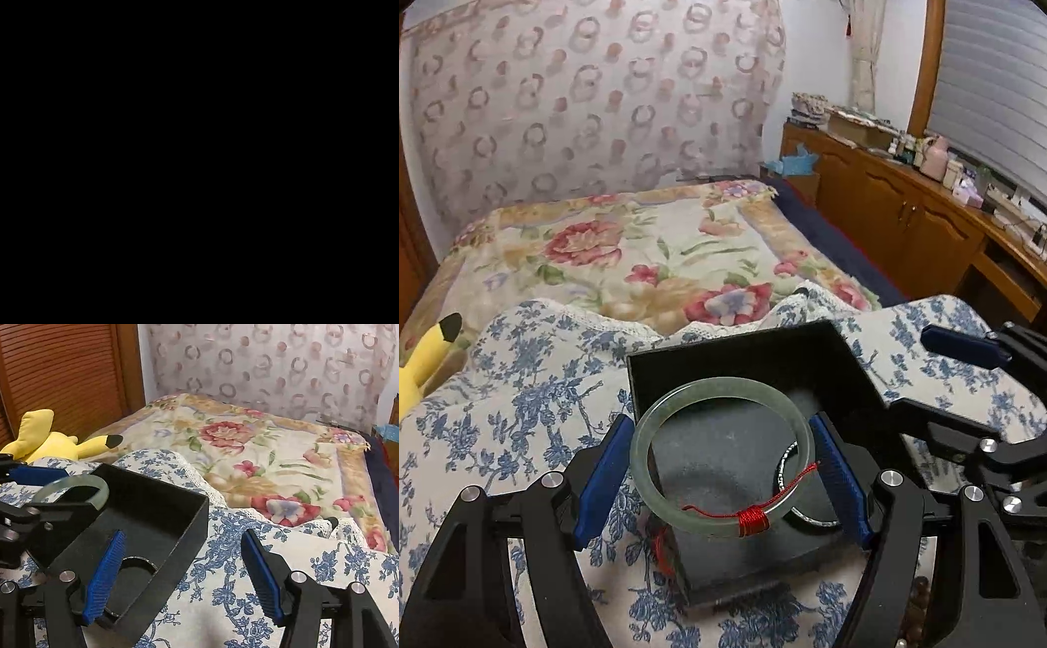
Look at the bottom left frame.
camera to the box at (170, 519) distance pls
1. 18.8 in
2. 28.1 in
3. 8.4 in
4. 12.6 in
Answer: 3
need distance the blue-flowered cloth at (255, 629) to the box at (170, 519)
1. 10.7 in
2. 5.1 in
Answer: 2
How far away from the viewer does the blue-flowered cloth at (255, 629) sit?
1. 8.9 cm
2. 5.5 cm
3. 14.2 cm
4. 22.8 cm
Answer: 3
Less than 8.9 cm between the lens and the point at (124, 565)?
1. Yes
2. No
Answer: 2
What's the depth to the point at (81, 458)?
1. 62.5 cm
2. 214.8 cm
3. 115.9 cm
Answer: 1
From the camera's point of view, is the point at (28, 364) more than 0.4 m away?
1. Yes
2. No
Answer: 1
